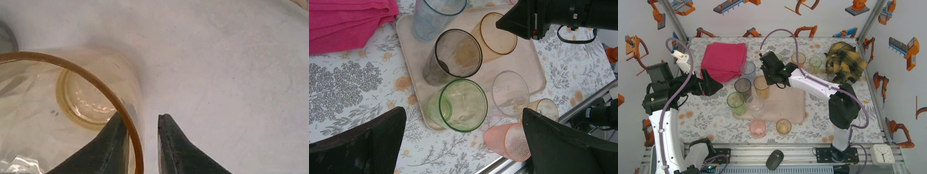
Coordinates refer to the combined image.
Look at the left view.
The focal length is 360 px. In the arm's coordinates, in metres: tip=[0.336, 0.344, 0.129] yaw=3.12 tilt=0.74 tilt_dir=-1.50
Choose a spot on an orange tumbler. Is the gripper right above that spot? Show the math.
Orange tumbler: at (30, 122)
Spot straight below the gripper: (158, 80)
Gap right in the image ≈ -0.065 m
Gap up in the image ≈ -0.012 m
Image right, in the arm's axes = (cos(yaw), sin(yaw)) = (cos(3.12), sin(3.12)) = (-1.000, 0.022)
Image up, in the arm's axes = (-sin(yaw), cos(yaw)) = (-0.022, -1.000)
Move = gap right · image right + gap up · image up = -0.065 · (-1.000, 0.022) + (-0.012) · (-0.022, -1.000) = (0.065, 0.011) m
New position = tip + move = (0.336, 0.344) + (0.065, 0.011) = (0.401, 0.355) m
Length of the move = √(0.065² + 0.011²) = 0.066 m
Lined up (within 0.02 m)? 0.066 ≥ 0.02, so no
